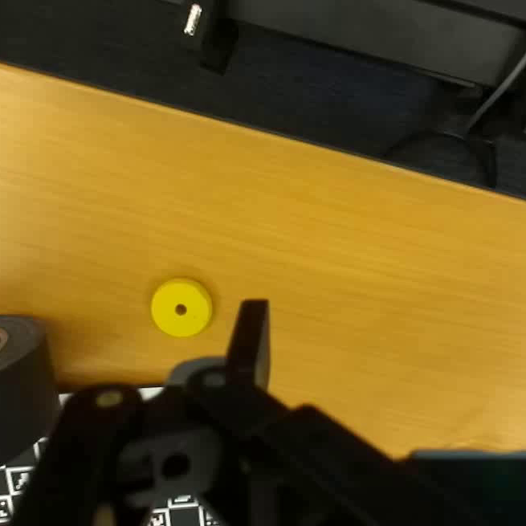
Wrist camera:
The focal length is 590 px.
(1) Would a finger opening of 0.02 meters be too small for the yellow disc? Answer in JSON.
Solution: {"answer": true}
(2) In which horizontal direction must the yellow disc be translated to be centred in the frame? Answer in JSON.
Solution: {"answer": "right"}
